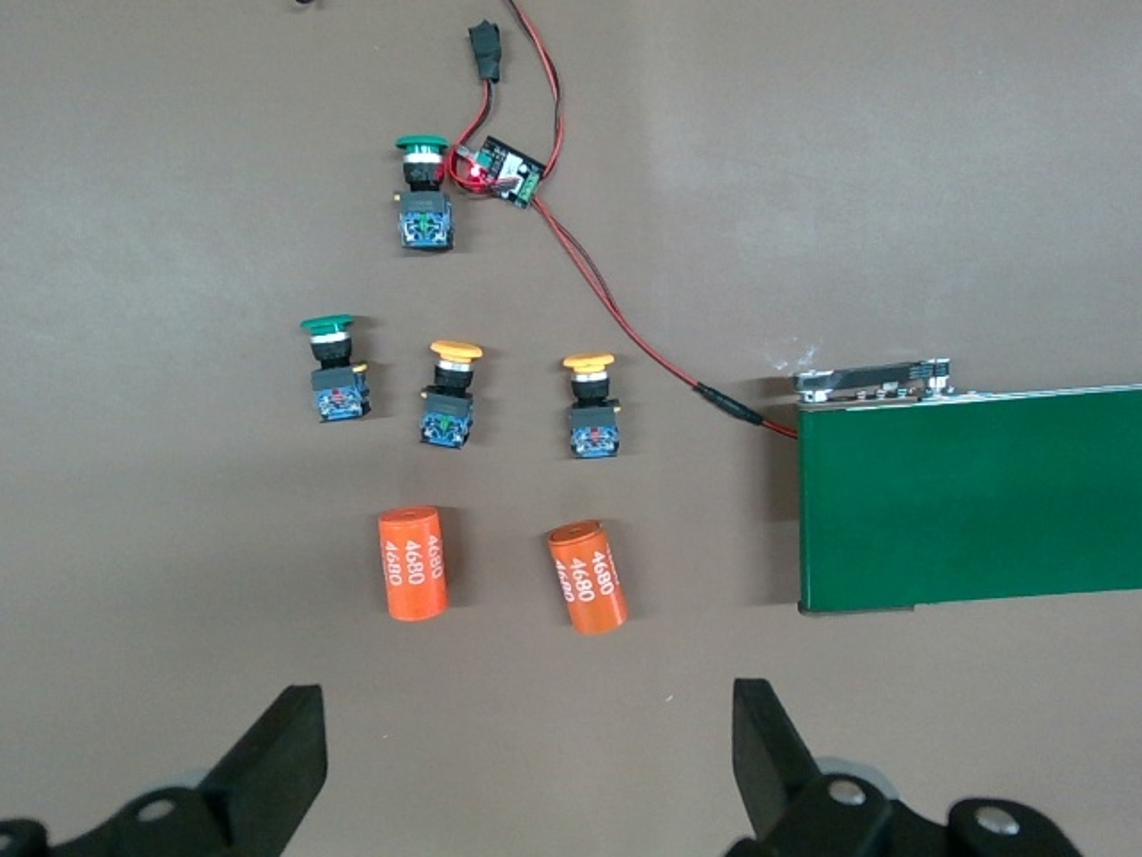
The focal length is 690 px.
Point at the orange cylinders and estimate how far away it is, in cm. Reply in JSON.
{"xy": [413, 565], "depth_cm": 52.8}
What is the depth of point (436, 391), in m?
0.521
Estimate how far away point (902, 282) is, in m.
0.532
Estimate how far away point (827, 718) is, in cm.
59.4
